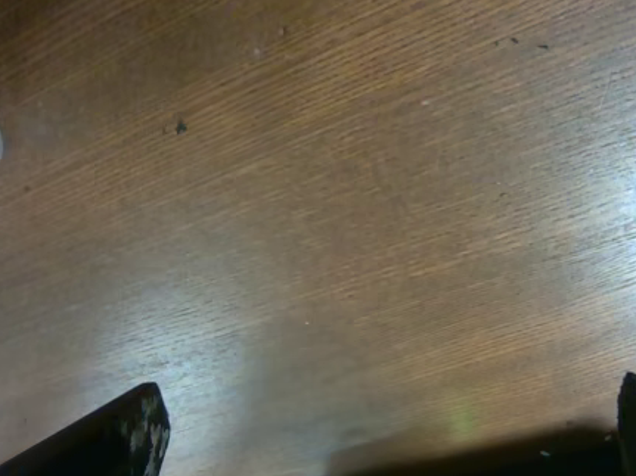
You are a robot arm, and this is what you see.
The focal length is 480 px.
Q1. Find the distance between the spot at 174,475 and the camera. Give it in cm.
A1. 32.5 cm

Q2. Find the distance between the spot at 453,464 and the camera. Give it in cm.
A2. 27.4 cm

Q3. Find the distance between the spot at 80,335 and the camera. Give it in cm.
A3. 28.4 cm

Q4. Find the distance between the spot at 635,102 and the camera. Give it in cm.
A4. 17.2 cm

